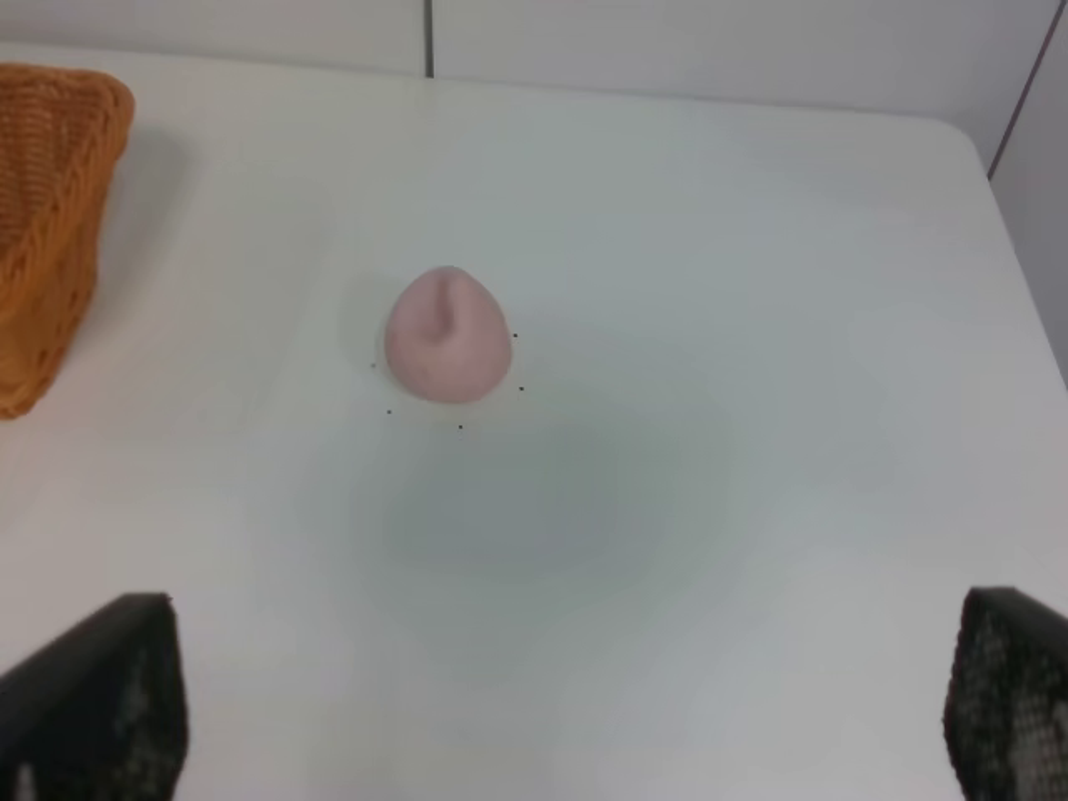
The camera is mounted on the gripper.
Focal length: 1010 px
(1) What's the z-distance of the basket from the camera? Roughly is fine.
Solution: Roughly 45 cm.
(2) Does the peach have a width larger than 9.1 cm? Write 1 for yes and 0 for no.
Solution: 0
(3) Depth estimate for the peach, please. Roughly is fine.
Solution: Roughly 49 cm.
